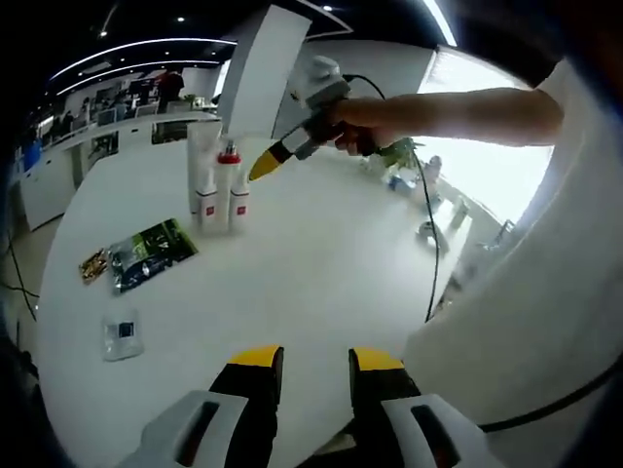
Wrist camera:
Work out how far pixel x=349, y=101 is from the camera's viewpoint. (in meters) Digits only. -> 0.206
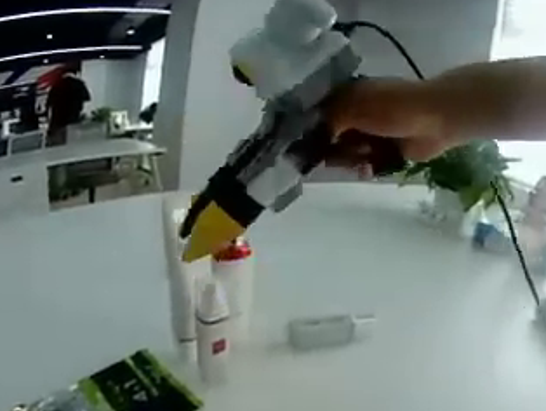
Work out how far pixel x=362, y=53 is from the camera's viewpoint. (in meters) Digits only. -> 3.028
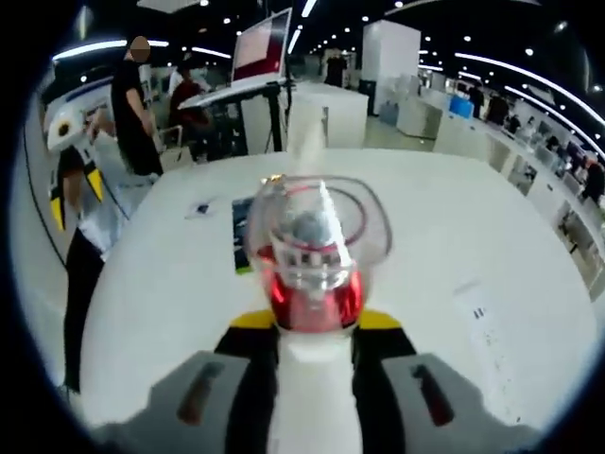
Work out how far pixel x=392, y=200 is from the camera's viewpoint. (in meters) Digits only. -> 0.335
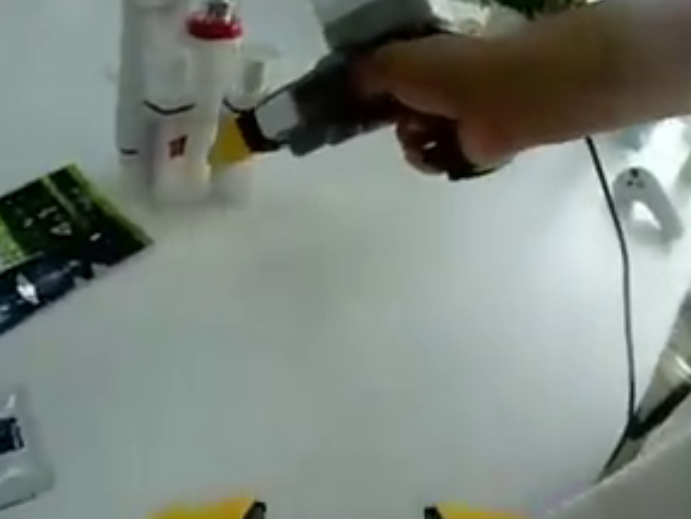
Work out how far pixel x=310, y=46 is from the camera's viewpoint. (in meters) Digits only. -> 0.730
